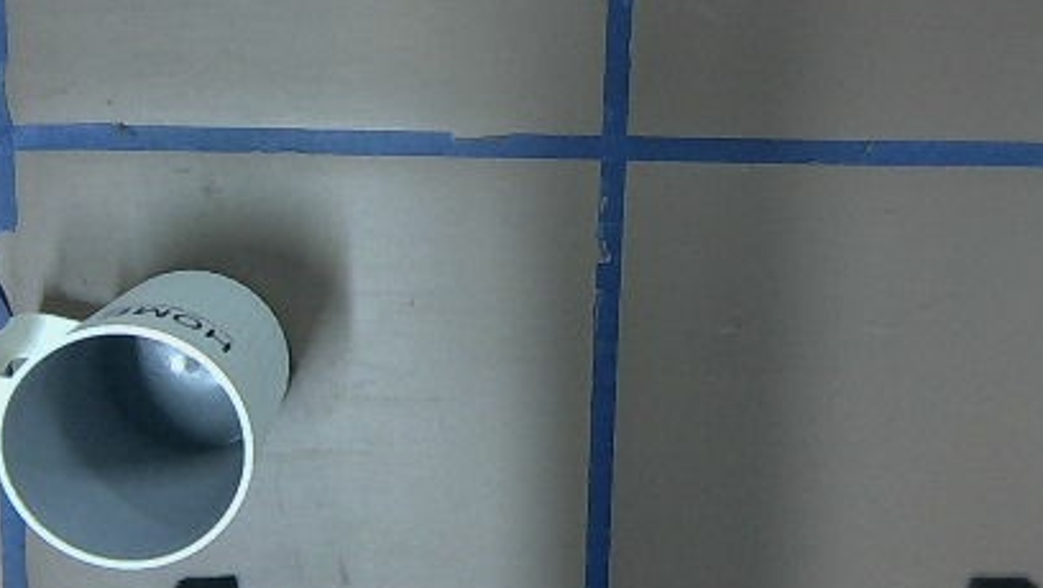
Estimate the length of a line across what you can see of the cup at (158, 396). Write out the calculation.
True size ≈ 11.1 cm
Endpoints: (10, 500), (272, 317)
Size in the image = √((272 - 10)² + (500 - 317)²) = 320 px
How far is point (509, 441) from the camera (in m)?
0.486
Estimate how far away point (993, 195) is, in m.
0.475
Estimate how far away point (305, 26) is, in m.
0.461
